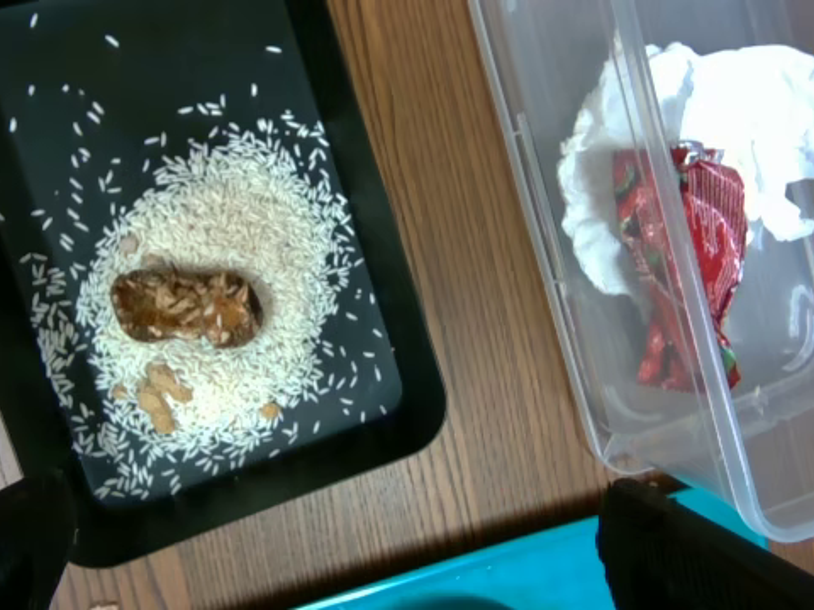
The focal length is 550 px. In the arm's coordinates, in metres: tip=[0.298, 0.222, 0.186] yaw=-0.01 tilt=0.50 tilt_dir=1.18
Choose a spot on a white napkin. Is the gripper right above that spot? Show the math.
White napkin: at (753, 100)
Where the gripper would land: (263, 374)
Gap right in the picture ≈ 0.261 m
Gap up in the picture ≈ 0.148 m
Picture right, in the arm's axes = (cos(yaw), sin(yaw)) = (cos(-0.01), sin(-0.01)) = (1.000, -0.010)
Picture up, in the arm's axes = (-sin(yaw), cos(yaw)) = (0.010, 1.000)
Move = gap right × picture right + gap up × picture up = 0.261 × (1.000, -0.010) + 0.148 × (0.010, 1.000) = (0.262, 0.145) m
Goal = tip + move = (0.298, 0.222) + (0.262, 0.145) = (0.560, 0.367) m
Length of the move = √(0.262² + 0.145²) = 0.299 m
Lined up (within 0.02 m)? 0.299 ≥ 0.02, so no
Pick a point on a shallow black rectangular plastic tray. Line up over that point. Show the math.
Shallow black rectangular plastic tray: at (128, 527)
Where the gripper would land: (263, 374)
Gap right in the picture ≈ -0.064 m
Gap up in the picture ≈ -0.074 m
Picture right, in the arm's axes = (cos(yaw), sin(yaw)) = (cos(-0.01), sin(-0.01)) = (1.000, -0.010)
Picture up, in the arm's axes = (-sin(yaw), cos(yaw)) = (0.010, 1.000)
Move = gap right × picture right + gap up × picture up = -0.064 × (1.000, -0.010) + (-0.074) × (0.010, 1.000) = (-0.065, -0.073) m
Goal = tip + move = (0.298, 0.222) + (-0.065, -0.073) = (0.233, 0.149) m
Length of the move = √((-0.065)² + (-0.073)²) = 0.098 m
Lined up already (within 0.02 m)? 0.098 ≥ 0.02, so no
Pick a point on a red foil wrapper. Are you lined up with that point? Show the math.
Red foil wrapper: at (713, 187)
Where the gripper would land: (263, 374)
Gap right in the picture ≈ 0.209 m
Gap up in the picture ≈ 0.093 m
Picture right, in the arm's axes = (cos(yaw), sin(yaw)) = (cos(-0.01), sin(-0.01)) = (1.000, -0.010)
Picture up, in the arm's axes = (-sin(yaw), cos(yaw)) = (0.010, 1.000)
Move = gap right × picture right + gap up × picture up = 0.209 × (1.000, -0.010) + 0.093 × (0.010, 1.000) = (0.210, 0.091) m
Goal = tip + move = (0.298, 0.222) + (0.210, 0.091) = (0.508, 0.313) m
Length of the move = √(0.210² + 0.091²) = 0.229 m
Lined up (within 0.02 m)? 0.229 ≥ 0.02, so no
